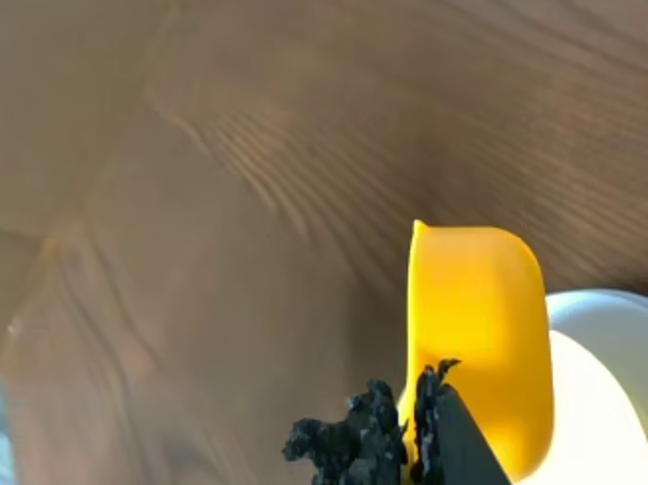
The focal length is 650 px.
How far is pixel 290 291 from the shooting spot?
0.51 meters

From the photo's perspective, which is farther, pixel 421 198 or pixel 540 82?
pixel 421 198

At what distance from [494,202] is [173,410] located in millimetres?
354

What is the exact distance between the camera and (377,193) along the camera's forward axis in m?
0.47

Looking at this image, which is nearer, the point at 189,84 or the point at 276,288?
the point at 276,288

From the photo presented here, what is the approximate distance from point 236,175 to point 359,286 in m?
0.23

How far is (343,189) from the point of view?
50.4 centimetres

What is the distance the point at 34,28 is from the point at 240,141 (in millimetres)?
370

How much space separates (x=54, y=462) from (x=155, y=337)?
0.21 m

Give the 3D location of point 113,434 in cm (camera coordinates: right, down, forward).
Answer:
(-20.1, 18.5, 65.4)

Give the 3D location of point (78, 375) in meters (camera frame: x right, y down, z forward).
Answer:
(-0.274, 0.148, 0.759)

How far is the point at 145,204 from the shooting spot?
2.533 feet

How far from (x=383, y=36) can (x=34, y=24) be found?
1.693 feet

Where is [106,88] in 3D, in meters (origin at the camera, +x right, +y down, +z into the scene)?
(-0.294, -0.211, 0.895)

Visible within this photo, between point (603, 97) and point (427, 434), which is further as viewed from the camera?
point (603, 97)

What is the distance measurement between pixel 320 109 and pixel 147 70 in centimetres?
43.7

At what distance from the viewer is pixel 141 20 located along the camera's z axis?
0.88 meters

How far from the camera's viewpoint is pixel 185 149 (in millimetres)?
742

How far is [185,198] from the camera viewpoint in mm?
701

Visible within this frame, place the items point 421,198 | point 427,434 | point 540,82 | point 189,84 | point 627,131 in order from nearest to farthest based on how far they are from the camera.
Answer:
point 427,434
point 627,131
point 540,82
point 421,198
point 189,84

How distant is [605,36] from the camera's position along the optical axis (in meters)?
0.36

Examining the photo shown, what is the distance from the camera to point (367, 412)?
0.303 feet

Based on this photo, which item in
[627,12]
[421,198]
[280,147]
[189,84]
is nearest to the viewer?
[627,12]
